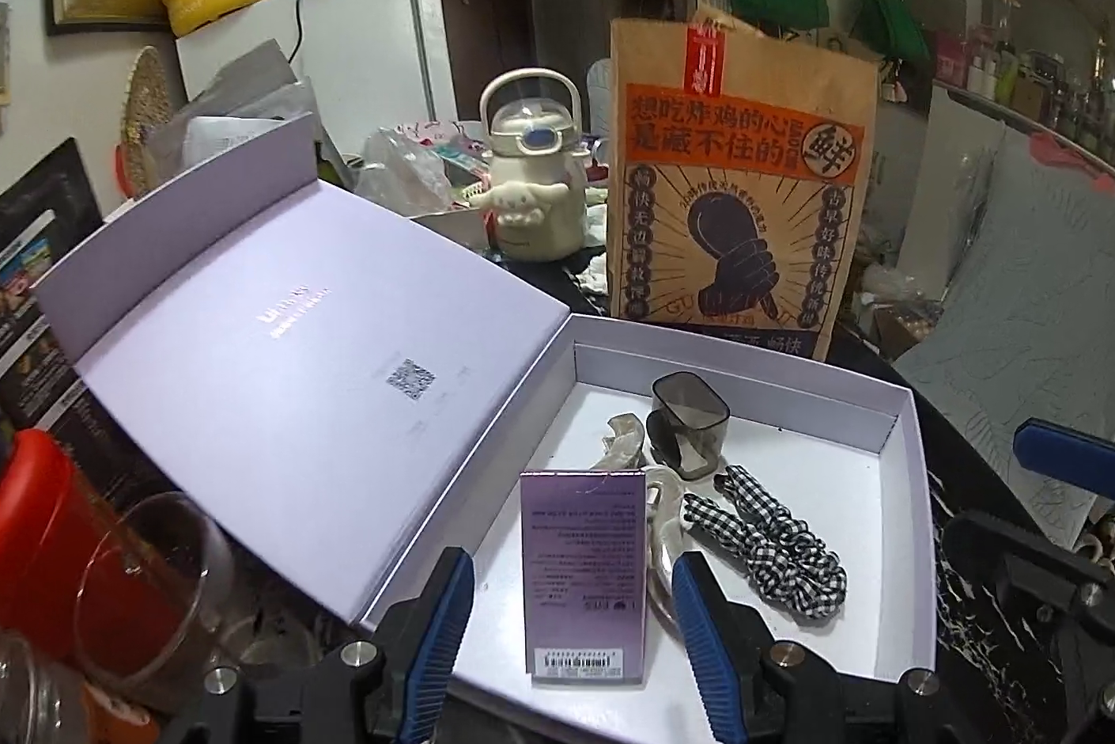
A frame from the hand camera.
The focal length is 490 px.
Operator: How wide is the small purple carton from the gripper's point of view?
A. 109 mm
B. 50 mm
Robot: B
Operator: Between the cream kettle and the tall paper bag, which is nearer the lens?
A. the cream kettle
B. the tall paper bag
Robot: B
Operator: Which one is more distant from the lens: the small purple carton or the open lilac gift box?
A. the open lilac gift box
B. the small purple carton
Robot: A
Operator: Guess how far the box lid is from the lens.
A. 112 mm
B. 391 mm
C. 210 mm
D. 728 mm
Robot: C
